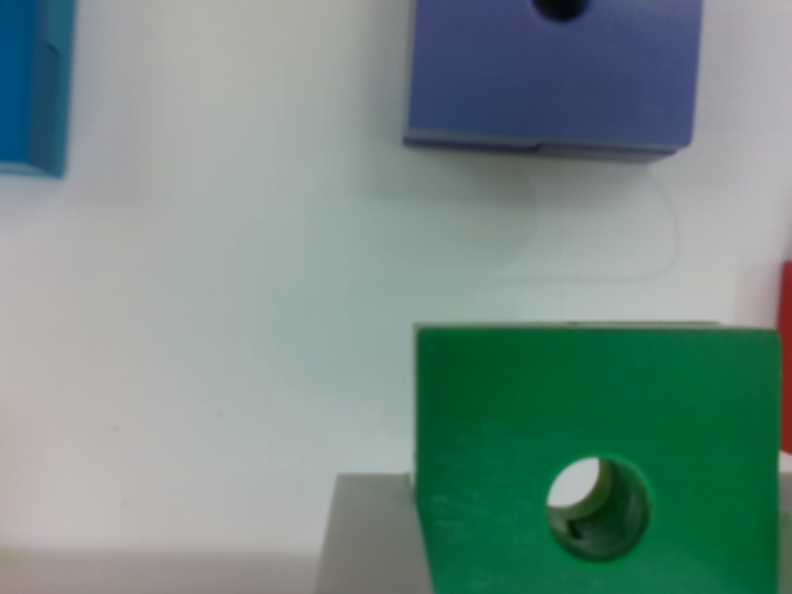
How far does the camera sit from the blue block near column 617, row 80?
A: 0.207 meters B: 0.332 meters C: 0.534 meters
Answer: A
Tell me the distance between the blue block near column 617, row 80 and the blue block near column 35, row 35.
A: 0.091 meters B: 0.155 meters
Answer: B
